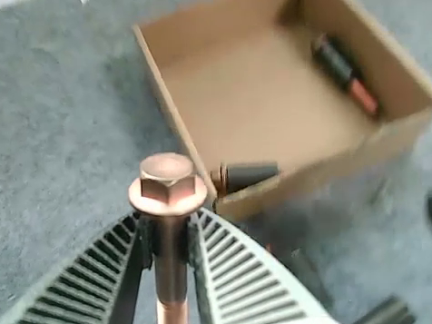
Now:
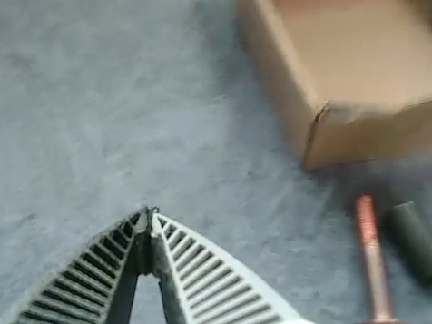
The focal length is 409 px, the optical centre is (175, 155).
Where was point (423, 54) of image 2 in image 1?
[306, 94]
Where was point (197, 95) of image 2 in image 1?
[121, 163]
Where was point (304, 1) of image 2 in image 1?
[202, 52]
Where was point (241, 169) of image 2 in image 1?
hidden
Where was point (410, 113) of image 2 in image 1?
[288, 180]
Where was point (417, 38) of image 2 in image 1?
[300, 78]
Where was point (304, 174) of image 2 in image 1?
hidden
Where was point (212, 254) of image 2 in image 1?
on the gripper
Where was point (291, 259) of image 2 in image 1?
hidden
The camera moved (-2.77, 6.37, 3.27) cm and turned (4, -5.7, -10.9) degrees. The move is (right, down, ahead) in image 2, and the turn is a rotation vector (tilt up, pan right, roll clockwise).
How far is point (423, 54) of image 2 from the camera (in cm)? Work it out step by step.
In image 1: (306, 94)
Lens distortion: small
With the camera's turn undone = (306, 94) rotated by (-4, 5.7, 10.9) degrees = (358, 152)
Shift in y = 152 - 54 = 98 px
Pixels from centre = 152 - 155 = -3 px
Depth = (focal length * move down - pixels from centre * move ahead) / shift = (409 * 6.37 - (-3) * 3.27) / 98 = (2605.33 - (-9.81)) / 98 = 2615.14 / 98 = 26.7 cm
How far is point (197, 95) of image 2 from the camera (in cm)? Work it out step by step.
In image 1: (121, 163)
Lens distortion: small
With the camera's turn undone = (121, 163) rotated by (-4, 5.7, 10.9) degrees = (158, 185)
Shift in y = 185 - 95 = 90 px
Pixels from centre = 185 - 155 = 30 px
Depth = (focal length * move down - pixels from centre * move ahead) / shift = (409 * 6.37 - 30 * 3.27) / 90 = (2605.33 - 98.1) / 90 = 2507.23 / 90 = 27.9 cm
